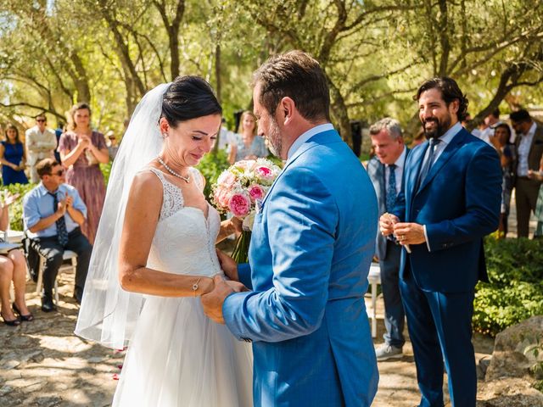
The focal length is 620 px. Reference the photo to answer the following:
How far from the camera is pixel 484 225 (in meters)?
3.51

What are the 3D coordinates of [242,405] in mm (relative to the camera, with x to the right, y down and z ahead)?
(-143, 986, 3020)

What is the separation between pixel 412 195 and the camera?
3.87 meters

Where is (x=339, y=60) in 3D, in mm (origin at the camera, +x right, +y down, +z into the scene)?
(1068, -2235, 9688)

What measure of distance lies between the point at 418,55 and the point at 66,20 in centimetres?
514

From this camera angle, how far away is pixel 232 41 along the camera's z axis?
963 centimetres

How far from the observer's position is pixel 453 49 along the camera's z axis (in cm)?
945

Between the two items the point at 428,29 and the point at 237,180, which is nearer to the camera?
the point at 237,180

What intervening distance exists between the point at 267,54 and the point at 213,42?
2.86 metres

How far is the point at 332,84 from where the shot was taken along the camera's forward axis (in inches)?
336

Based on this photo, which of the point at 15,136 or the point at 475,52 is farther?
the point at 15,136

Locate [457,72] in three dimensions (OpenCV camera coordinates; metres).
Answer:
(2.65, -1.86, 8.80)

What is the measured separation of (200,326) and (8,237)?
5.18m

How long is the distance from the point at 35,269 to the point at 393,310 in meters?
4.32

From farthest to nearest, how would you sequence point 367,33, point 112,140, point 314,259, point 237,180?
point 112,140, point 367,33, point 237,180, point 314,259

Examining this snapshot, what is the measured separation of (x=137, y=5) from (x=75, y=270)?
3890mm

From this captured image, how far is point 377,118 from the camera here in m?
20.2

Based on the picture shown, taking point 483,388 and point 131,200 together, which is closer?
point 131,200

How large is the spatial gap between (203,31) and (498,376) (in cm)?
911

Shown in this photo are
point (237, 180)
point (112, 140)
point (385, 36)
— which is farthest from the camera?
point (112, 140)

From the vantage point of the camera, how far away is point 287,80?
2117mm

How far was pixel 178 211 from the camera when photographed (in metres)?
2.94

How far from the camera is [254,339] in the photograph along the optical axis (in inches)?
84.5
